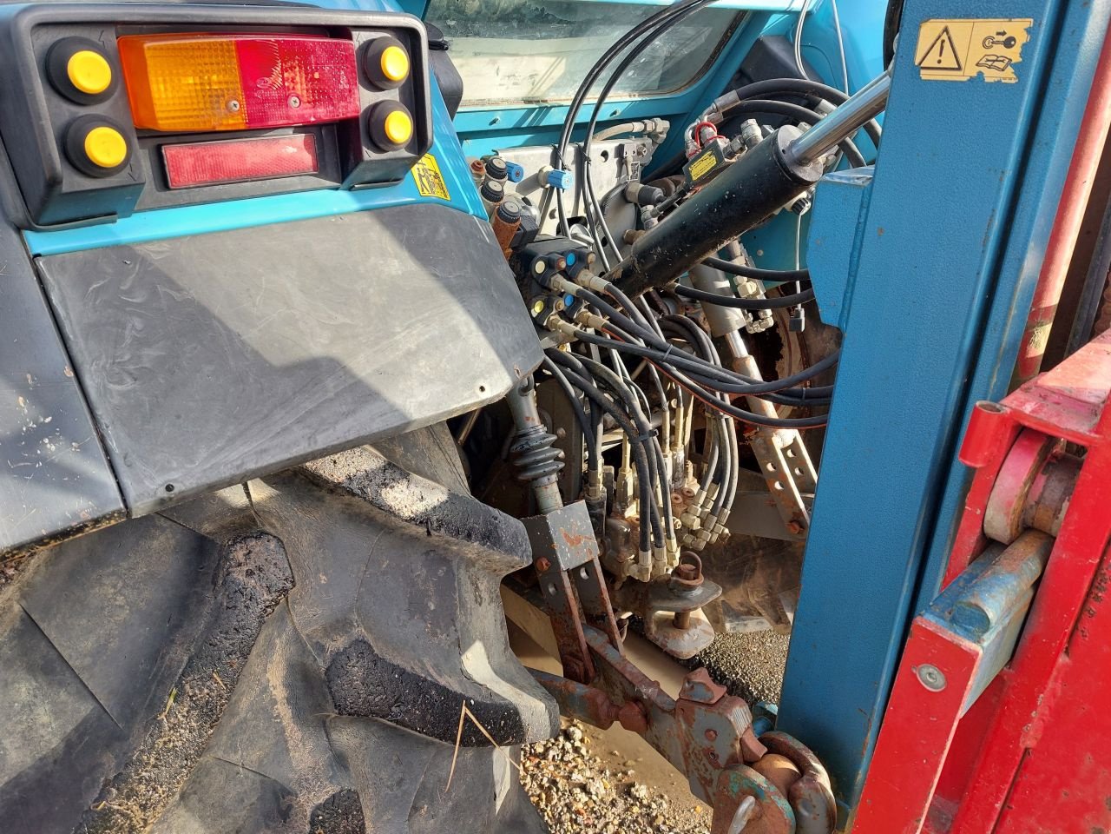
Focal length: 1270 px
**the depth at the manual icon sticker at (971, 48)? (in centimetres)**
120.5 cm

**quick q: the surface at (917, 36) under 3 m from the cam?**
Yes

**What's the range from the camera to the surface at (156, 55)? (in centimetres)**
103.2 cm

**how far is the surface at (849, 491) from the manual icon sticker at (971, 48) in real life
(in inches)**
18.8 in

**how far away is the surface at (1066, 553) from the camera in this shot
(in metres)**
1.137 m

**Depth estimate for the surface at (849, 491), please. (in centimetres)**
139.5 cm

